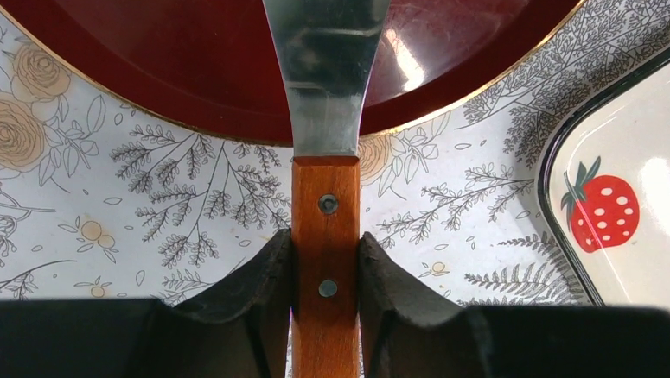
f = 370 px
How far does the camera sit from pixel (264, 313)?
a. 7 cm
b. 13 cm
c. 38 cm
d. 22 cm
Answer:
a
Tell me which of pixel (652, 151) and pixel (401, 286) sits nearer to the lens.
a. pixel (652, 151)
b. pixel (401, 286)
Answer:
b
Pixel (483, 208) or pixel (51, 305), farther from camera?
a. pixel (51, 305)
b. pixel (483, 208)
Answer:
b
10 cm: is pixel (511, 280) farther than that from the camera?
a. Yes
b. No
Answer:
a
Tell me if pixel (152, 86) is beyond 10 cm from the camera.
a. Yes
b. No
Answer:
a
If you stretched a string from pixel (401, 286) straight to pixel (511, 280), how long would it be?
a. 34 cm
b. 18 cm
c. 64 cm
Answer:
b
